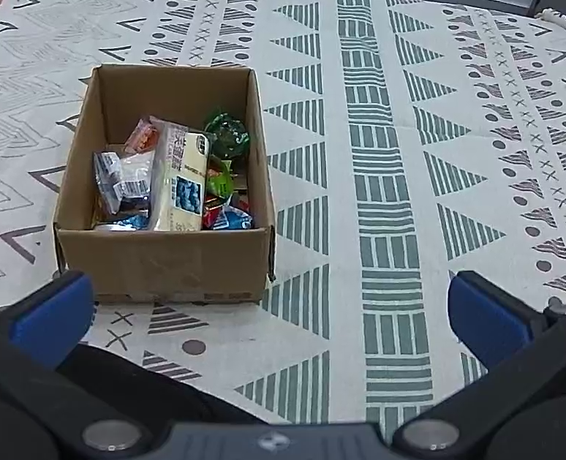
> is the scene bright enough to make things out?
yes, it's well lit, though the fine details look a bit soft.
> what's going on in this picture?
an open cardboard box full of wrapped packets sits on a patterned cloth, with a gripper's blue-padded fingers at the bottom of the view.
> I want the depth gap: how far behind point (243, 98) is point (294, 24)?
Approx. 0.234 m
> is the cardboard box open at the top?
yes, it's open and you can see inside.
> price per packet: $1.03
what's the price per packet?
$1.03 per packet
